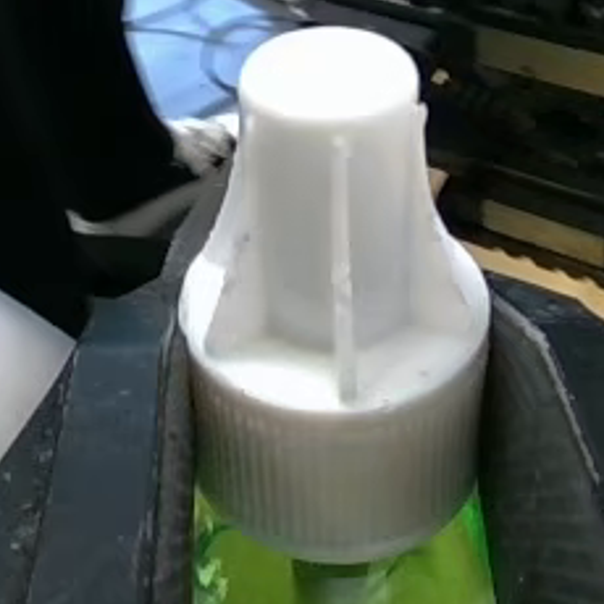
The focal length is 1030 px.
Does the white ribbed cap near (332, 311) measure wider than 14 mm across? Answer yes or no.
Yes
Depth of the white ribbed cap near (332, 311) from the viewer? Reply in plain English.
Maybe 79 mm.
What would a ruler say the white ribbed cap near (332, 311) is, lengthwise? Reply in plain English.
About 45 mm, I think.
